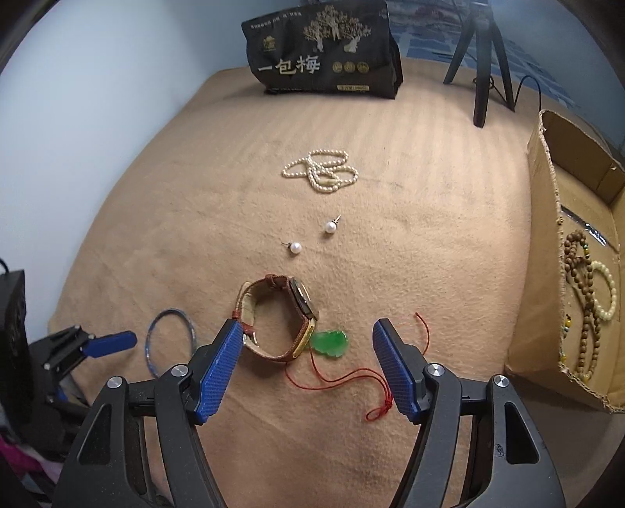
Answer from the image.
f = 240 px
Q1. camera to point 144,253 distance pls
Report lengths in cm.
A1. 24.5cm

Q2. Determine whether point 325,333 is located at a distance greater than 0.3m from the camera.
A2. No

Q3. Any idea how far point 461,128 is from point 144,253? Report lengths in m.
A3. 0.411m

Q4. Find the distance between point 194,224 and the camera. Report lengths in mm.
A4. 237mm

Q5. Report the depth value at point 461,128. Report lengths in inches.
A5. 8.3in

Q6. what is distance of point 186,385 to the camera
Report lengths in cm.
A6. 6.7cm

